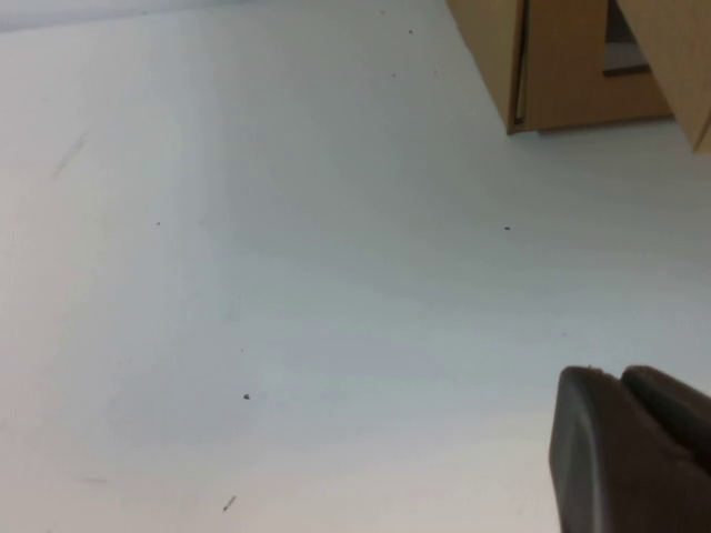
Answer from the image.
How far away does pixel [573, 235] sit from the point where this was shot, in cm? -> About 36.7 centimeters.
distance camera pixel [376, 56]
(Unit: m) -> About 0.584 meters.
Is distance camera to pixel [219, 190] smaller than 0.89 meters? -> Yep.
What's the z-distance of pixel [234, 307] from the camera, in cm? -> About 34.9 centimeters.
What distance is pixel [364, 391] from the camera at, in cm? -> About 29.7 centimeters.
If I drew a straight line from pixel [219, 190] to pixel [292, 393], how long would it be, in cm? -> About 18.6 centimeters.
